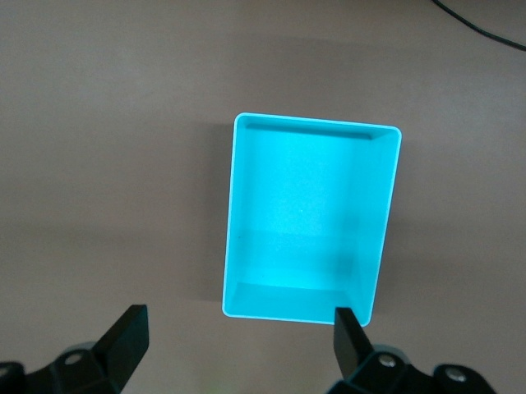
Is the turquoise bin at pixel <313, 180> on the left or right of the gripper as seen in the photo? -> right
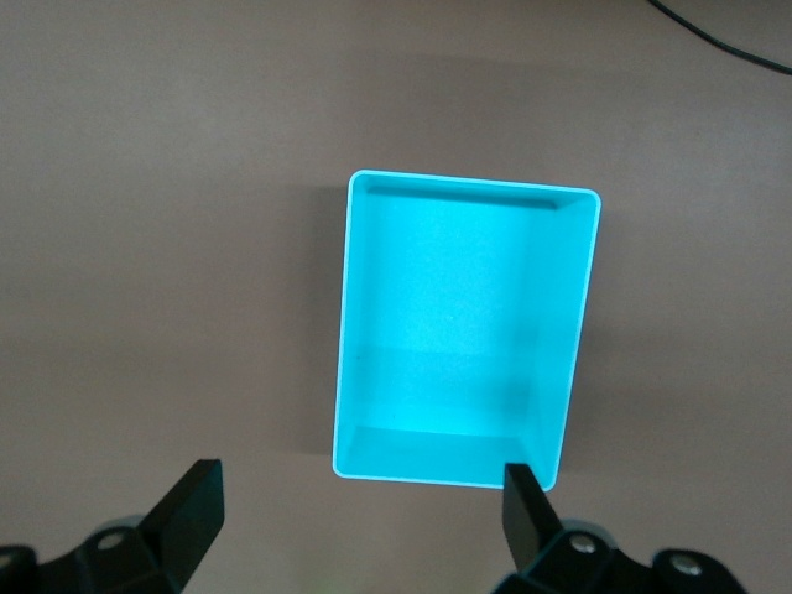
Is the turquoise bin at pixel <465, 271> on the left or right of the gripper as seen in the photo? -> right
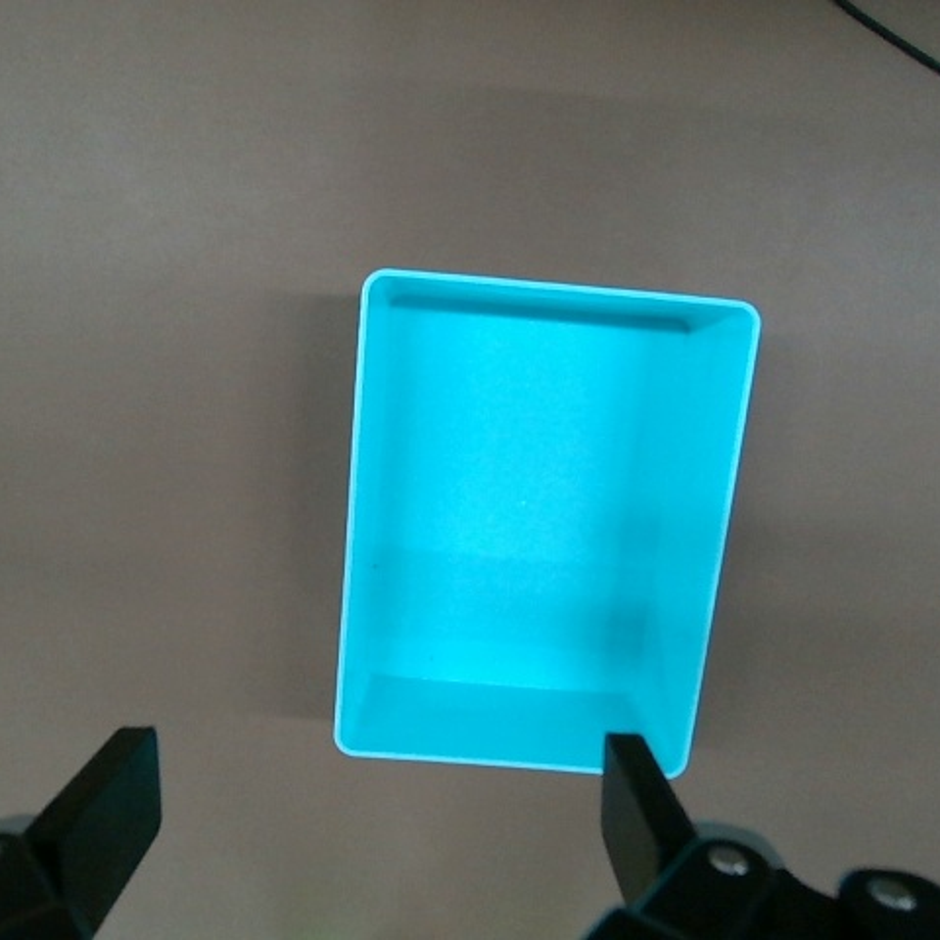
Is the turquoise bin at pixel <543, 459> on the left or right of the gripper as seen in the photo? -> right
